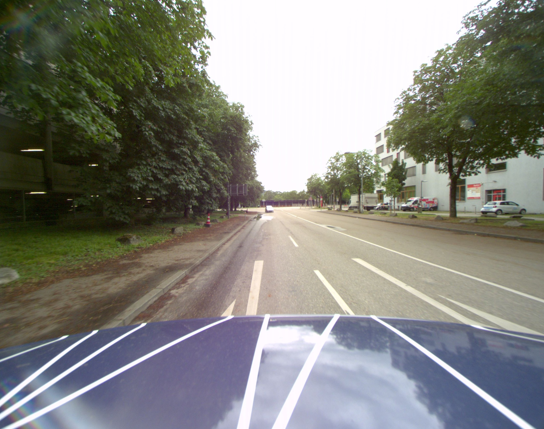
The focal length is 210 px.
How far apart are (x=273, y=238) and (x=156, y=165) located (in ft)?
21.3

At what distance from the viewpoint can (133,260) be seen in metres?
6.00

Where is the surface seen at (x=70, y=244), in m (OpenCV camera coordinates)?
(-6.70, 1.00, 6.69)

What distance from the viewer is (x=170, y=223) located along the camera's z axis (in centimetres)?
1513

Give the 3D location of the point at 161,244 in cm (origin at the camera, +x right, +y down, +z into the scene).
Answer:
(-443, 121, 816)

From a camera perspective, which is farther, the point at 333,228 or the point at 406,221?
the point at 406,221

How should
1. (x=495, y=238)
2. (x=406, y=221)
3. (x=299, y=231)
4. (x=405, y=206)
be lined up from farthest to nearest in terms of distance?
(x=405, y=206) → (x=406, y=221) → (x=299, y=231) → (x=495, y=238)

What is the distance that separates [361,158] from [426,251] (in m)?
26.7

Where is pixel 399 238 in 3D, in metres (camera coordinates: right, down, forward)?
(6.28, 1.22, 10.40)

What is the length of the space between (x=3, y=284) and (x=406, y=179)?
48832mm

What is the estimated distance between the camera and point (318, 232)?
43.8ft

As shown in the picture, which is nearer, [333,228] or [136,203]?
[136,203]

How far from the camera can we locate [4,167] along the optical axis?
348 inches

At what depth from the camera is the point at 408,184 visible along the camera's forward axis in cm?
4327

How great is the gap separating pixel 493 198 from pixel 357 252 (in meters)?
33.1

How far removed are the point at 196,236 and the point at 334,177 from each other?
105ft

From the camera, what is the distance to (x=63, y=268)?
4879 mm

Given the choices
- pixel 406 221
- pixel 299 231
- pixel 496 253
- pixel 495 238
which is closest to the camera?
pixel 496 253

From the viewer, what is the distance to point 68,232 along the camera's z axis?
8.84 meters

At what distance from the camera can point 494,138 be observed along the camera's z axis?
1331cm

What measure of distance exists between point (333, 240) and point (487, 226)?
9964 mm

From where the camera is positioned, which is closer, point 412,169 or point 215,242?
point 215,242

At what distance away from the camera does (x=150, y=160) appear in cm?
866
